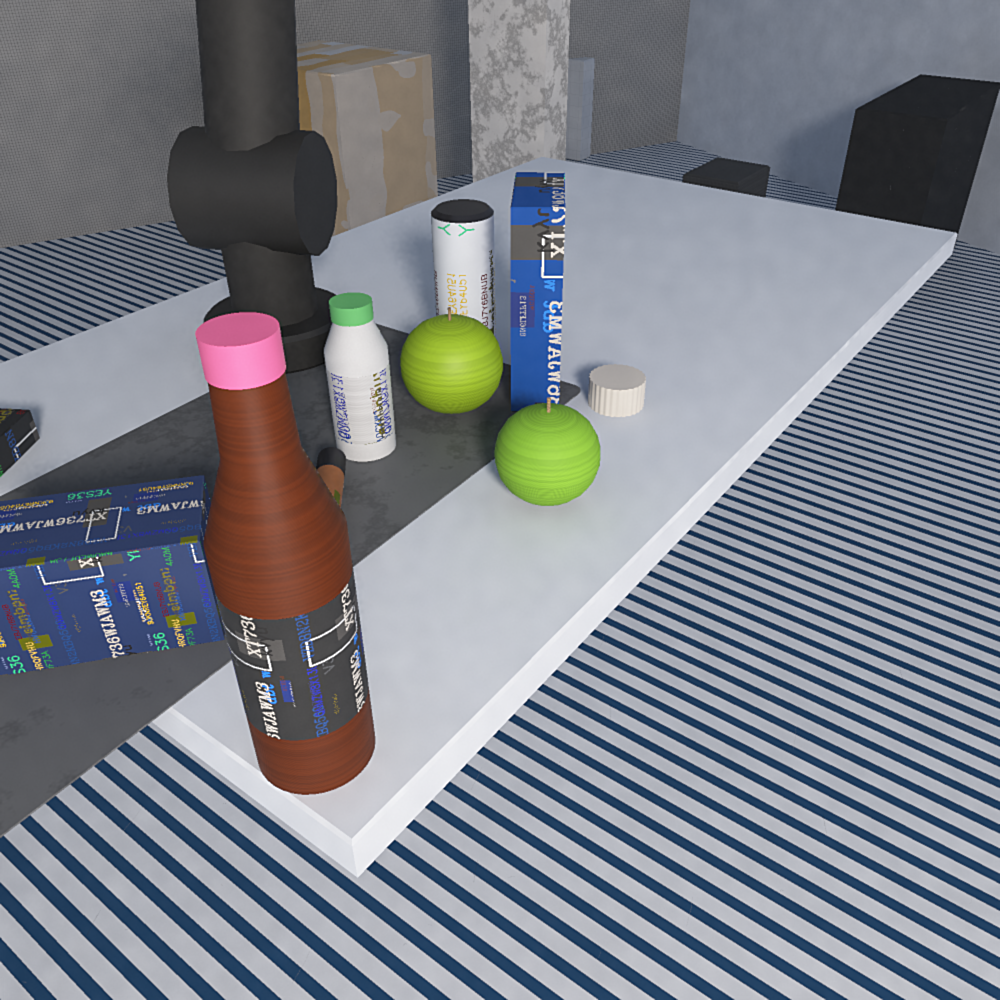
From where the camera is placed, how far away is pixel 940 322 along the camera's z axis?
92.80 inches

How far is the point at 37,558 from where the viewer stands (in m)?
0.47

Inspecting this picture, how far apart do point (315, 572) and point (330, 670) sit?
5.6cm

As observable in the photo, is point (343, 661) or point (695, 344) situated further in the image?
point (695, 344)

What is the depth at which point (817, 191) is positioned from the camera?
10.827ft

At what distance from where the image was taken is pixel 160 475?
670 millimetres

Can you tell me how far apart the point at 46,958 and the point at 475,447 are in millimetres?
793

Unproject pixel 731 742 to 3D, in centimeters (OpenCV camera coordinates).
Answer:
(31.8, 33.3, 124.0)

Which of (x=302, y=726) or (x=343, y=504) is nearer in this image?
(x=302, y=726)

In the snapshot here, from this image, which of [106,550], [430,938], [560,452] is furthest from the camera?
[430,938]

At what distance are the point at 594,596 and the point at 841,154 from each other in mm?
3121

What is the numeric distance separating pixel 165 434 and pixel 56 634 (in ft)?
0.84

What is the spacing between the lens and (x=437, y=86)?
3295 millimetres

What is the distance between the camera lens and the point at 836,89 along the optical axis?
311.2cm

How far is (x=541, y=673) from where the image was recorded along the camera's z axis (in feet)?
1.73

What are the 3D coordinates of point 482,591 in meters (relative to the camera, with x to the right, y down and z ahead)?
(-0.011, 0.057, 0.561)

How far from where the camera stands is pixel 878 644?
139.2cm
